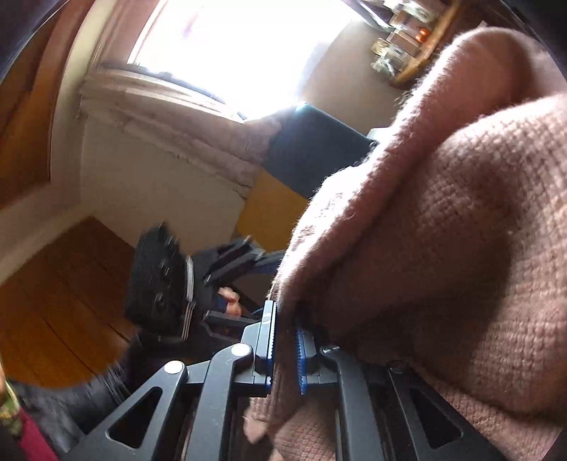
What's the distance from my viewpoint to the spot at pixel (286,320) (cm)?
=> Its depth is about 10.6 cm.
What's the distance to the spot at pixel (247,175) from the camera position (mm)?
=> Close to 1161 mm.
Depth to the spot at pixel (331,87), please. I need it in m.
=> About 0.972 m.
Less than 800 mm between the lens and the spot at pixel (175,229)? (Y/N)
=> N
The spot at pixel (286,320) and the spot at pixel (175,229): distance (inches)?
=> Roughly 65.7 in.
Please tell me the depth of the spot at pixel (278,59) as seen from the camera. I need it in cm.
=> I'd estimate 92.9 cm.
